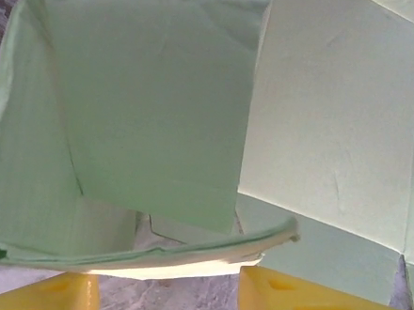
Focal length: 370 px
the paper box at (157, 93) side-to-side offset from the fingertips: Left: 0.2 centimeters
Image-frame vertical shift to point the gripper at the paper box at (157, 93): Up
